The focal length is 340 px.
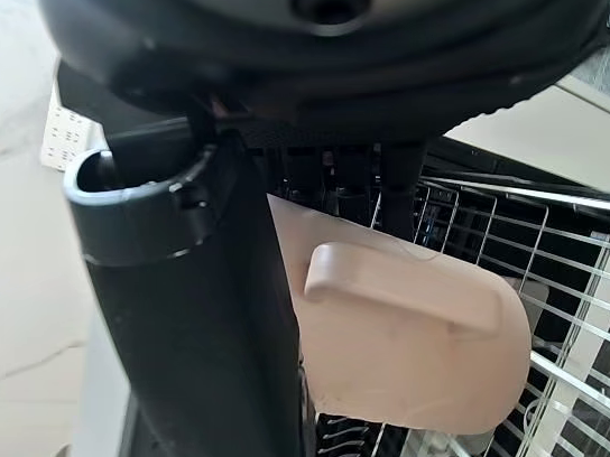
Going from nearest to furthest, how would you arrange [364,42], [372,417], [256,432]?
[364,42] → [256,432] → [372,417]

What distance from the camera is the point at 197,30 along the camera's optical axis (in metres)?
0.043

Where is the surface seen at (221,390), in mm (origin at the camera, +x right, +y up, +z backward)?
(-15, -29, -62)

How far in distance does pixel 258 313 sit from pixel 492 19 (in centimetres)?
5.6

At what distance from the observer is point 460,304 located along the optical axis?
0.108 m

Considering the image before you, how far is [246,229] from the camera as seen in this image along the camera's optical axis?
5.9cm

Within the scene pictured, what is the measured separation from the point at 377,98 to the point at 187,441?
7.1cm

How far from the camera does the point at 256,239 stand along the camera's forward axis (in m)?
0.062

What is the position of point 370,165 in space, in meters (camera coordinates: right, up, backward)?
(0.028, 0.027, -0.142)

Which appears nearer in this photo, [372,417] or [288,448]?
[288,448]

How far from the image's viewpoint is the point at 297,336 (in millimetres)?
78

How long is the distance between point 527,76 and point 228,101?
0.046 meters

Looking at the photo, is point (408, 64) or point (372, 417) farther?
point (372, 417)

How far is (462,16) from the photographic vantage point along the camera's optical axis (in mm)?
42

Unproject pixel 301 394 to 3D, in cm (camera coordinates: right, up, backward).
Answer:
(-0.1, -3.8, -7.7)

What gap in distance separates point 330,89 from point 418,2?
0.015 m

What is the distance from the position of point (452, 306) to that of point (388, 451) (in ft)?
1.496

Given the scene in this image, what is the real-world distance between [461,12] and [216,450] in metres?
0.083

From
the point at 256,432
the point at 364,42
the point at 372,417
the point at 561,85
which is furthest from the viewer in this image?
the point at 561,85

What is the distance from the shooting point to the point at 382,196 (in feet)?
0.477

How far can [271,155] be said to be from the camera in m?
0.128

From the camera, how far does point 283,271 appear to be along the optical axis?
2.88 inches

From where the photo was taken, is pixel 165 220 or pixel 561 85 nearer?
pixel 165 220
